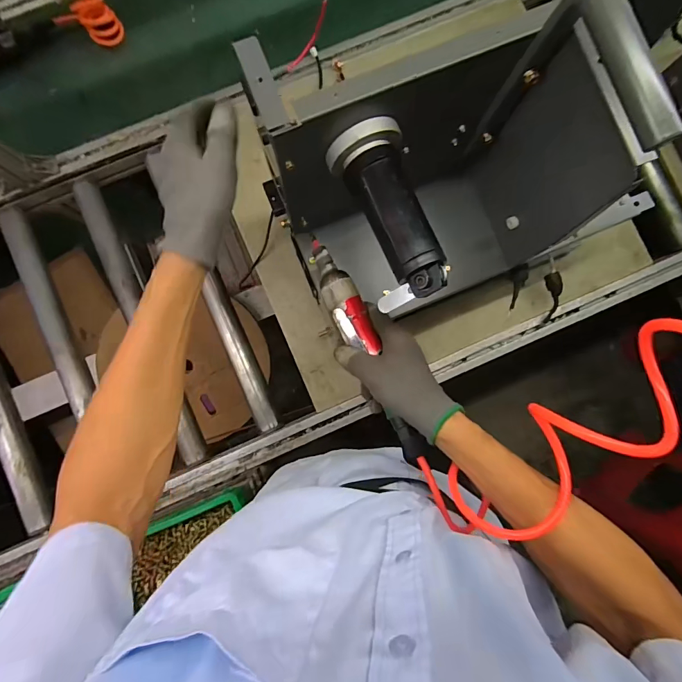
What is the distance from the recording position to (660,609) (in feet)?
1.04

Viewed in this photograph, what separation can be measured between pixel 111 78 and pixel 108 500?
2.839ft

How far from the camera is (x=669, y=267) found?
744 millimetres

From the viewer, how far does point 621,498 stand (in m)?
1.21

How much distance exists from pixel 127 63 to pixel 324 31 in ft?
1.42

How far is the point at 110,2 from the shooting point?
74.9cm

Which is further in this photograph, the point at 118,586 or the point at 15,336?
the point at 15,336

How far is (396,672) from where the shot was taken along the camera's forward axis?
194 millimetres

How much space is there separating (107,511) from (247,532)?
11.4cm

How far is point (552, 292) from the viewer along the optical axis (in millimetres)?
711

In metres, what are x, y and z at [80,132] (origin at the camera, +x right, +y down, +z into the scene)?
(-0.544, -0.438, 0.812)

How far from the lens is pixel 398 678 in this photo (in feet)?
0.63

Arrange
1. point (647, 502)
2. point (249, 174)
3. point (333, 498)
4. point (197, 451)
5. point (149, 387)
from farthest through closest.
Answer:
1. point (647, 502)
2. point (197, 451)
3. point (249, 174)
4. point (333, 498)
5. point (149, 387)

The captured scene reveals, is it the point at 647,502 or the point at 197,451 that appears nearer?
the point at 197,451

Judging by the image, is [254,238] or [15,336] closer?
[254,238]

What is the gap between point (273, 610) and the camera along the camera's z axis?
0.809ft

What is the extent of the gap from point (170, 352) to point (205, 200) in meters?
0.14

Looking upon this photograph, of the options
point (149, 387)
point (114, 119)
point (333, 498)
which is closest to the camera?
point (149, 387)

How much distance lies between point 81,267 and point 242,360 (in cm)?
84.1

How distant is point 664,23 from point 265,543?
596mm

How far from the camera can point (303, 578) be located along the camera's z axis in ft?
0.92

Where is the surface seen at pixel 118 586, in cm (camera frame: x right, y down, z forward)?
(-15.5, 17.1, 28.0)

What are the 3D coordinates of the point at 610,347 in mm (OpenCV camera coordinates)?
(982, 23, 1449)
